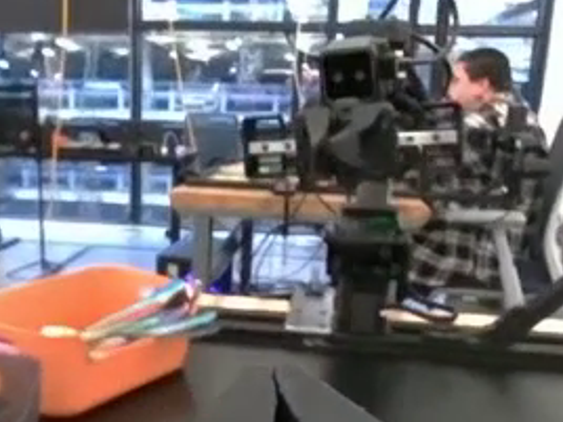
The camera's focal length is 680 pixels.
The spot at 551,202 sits 2.1 meters from the camera.
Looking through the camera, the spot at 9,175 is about 4.6 meters away.
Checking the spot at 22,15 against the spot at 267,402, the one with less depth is the spot at 267,402.
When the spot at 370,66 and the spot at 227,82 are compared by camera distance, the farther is the spot at 227,82.
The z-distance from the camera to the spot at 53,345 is 0.5 meters.
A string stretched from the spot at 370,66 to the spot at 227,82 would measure 3.9 meters.
